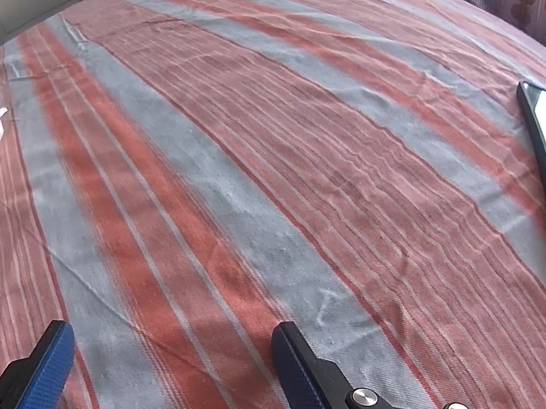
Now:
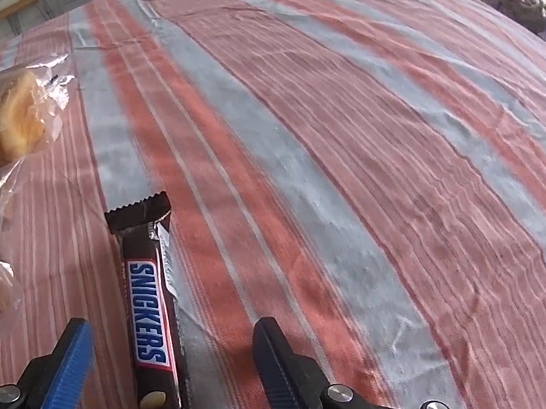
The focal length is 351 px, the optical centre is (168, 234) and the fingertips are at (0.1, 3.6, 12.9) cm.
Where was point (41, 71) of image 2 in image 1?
out of view
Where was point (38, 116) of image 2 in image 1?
out of view
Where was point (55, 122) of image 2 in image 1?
out of view
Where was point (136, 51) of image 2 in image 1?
[64, 76]
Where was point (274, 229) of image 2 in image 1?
[191, 224]
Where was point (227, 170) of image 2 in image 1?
[145, 177]
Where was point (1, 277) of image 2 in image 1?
out of view
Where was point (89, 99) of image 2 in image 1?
[23, 129]
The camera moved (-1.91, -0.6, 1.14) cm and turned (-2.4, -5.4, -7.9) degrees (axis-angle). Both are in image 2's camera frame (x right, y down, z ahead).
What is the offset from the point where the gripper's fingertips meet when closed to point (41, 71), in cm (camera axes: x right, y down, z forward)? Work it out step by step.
Match in image 1: out of view, so can't triangulate
Depth ~ 21.9 cm
Right of the camera ~ -9.1 cm
Down from the camera ~ -11.7 cm
Offset = (right, down, depth) - fingertips = (-9.1, -11.7, 21.9) - (0.1, 3.6, 12.9) = (-9.2, -15.3, 9.0) cm
Is that point where the fingertips would close? no
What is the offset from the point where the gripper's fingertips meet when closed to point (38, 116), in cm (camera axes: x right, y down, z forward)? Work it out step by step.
Match in image 1: out of view, so can't triangulate
Depth ~ 22.1 cm
Right of the camera ~ -9.0 cm
Down from the camera ~ -8.2 cm
Offset = (right, down, depth) - fingertips = (-9.0, -8.2, 22.1) - (0.1, 3.6, 12.9) = (-9.1, -11.8, 9.2) cm
Is that point where the fingertips would close? no
